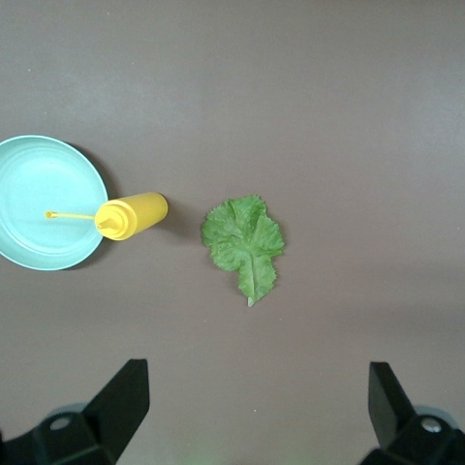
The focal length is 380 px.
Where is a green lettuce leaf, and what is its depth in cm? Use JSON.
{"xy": [242, 236], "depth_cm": 56.9}
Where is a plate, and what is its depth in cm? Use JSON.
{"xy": [31, 174], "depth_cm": 55.5}
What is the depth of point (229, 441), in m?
0.646
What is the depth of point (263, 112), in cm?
54.9
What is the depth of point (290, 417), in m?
0.639
